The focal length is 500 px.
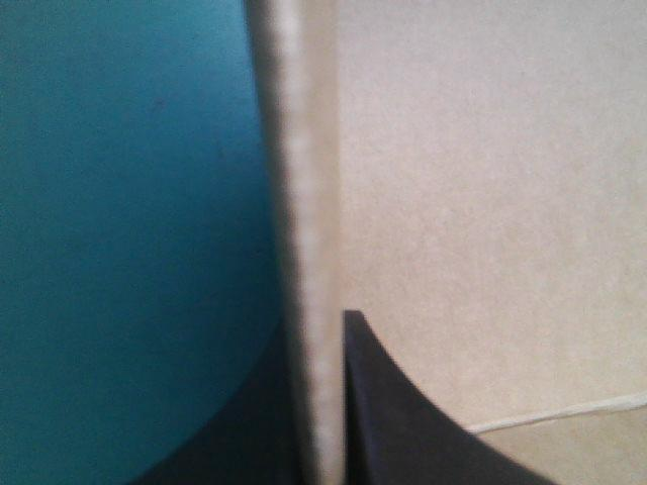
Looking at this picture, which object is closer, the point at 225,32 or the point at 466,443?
the point at 466,443

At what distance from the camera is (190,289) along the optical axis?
23.5cm

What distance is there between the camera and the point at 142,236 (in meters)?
0.231

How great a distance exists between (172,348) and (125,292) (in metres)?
0.034

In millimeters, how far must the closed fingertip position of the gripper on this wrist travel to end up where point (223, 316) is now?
127

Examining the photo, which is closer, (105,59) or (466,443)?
(466,443)

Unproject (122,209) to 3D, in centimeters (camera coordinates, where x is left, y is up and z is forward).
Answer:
(9.0, 0.4, 22.9)

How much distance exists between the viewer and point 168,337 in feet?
0.780

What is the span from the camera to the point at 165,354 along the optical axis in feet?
0.783

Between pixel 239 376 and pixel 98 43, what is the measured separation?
164mm

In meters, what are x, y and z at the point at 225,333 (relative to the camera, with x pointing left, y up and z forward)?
(0.044, -0.055, 0.238)

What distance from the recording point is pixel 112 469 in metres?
0.245

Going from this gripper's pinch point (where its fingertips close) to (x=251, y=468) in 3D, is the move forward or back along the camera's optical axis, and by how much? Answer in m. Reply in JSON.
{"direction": "back", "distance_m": 0.059}

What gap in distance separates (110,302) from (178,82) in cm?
10.7

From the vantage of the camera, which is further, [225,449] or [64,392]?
[64,392]

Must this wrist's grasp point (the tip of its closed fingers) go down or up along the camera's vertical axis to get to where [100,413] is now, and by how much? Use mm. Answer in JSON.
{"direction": "down", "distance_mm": 63}

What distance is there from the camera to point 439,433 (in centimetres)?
6.9

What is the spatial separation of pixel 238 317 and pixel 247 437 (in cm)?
17.1

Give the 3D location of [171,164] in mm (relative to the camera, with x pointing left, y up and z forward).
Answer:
(67, 24, 227)

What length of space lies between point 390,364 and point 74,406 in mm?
208

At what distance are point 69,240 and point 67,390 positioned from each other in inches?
2.85

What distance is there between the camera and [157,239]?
9.11 inches

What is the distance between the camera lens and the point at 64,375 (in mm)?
239

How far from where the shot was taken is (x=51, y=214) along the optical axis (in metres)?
0.229

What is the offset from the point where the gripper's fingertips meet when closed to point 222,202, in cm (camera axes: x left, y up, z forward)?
(4.6, 3.8, 10.9)
